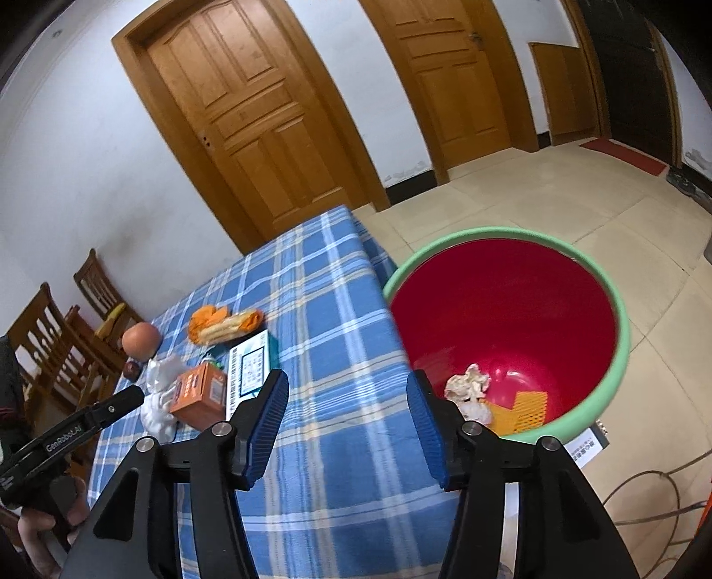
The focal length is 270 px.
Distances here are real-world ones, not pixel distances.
Length of the straight line joining pixel (410, 538) and pixel (463, 306)? -> Around 0.282 m.
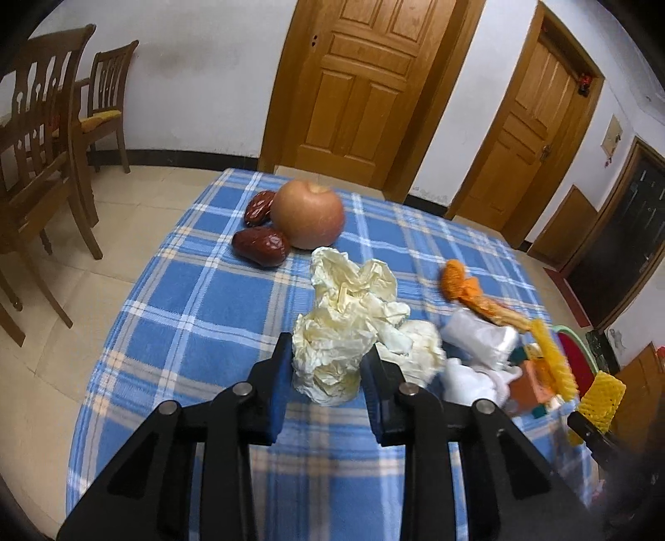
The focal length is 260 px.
Length of the straight line joining pixel (372, 307) and pixel (392, 176)? -> Around 1.725 m.
